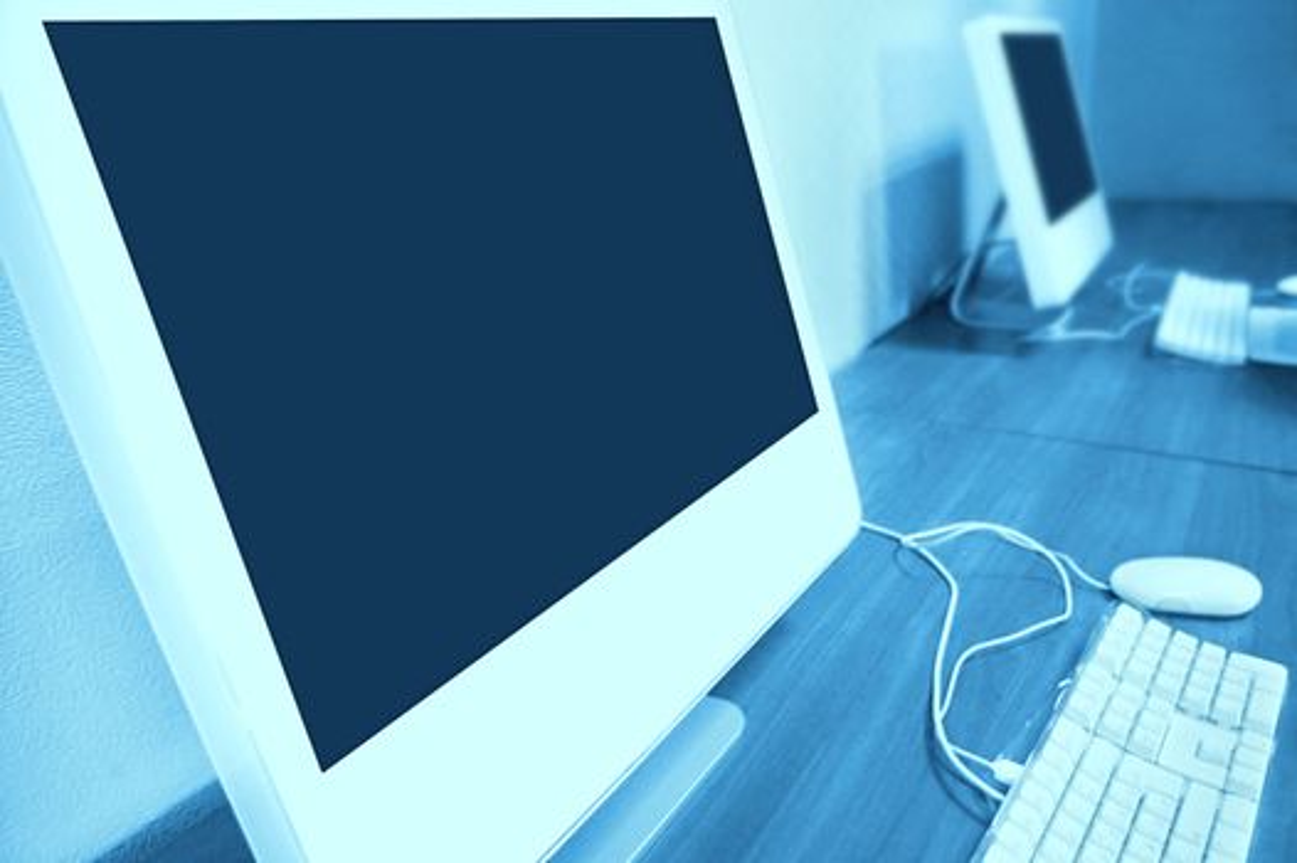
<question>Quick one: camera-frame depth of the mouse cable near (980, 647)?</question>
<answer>95.7 cm</answer>
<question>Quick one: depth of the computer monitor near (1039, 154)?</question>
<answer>160.3 cm</answer>
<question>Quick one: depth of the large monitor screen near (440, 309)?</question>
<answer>71.9 cm</answer>
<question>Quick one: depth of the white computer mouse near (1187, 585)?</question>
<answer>98.1 cm</answer>
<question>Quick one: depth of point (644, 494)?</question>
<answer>81.7 cm</answer>
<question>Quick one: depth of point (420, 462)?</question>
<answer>70.6 cm</answer>
